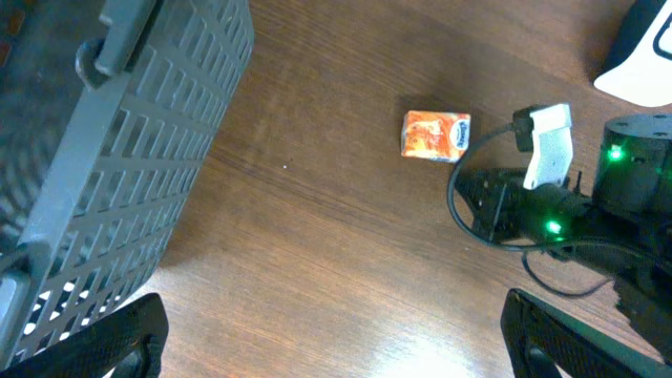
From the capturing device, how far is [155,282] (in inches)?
16.46

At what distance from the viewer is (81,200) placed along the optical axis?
0.600ft

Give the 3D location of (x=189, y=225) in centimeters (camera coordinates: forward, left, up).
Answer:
(41.7, 18.1, -4.3)

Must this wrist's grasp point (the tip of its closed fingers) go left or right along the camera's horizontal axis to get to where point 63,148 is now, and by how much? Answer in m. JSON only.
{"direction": "left", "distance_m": 0.136}

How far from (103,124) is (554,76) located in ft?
1.574

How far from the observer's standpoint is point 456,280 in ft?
1.404

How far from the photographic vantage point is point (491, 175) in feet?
1.154

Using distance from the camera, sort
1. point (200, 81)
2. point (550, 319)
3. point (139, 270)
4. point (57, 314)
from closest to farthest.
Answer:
point (550, 319) < point (57, 314) < point (200, 81) < point (139, 270)

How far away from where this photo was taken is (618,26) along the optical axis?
425 mm

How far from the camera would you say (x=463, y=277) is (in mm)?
428

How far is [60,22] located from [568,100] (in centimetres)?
62.3

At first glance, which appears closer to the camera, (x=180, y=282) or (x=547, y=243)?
(x=547, y=243)

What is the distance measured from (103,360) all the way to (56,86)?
0.458 m

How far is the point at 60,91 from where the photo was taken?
1.303 feet

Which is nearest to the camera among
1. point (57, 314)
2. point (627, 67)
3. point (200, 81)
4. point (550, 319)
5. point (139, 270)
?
point (550, 319)

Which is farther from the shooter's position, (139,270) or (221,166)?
(221,166)

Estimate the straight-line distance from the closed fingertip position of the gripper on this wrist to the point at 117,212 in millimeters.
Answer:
203

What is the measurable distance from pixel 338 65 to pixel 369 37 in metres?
0.051

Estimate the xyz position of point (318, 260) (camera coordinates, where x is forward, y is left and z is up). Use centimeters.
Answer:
(42.3, 2.3, -8.8)

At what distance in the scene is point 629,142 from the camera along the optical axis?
0.222 meters

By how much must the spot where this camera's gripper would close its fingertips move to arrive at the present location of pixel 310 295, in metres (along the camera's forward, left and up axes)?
(0.328, 0.032, -0.097)

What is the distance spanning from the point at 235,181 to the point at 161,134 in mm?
171

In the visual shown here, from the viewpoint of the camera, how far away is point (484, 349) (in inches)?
17.00

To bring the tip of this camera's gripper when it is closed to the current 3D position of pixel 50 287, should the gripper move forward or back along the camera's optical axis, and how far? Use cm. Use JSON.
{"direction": "forward", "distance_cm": 9.9}

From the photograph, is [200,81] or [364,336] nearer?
[200,81]

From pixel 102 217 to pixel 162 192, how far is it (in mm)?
95

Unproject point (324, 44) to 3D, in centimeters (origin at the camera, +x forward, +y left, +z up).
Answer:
(41.5, 1.5, 17.8)
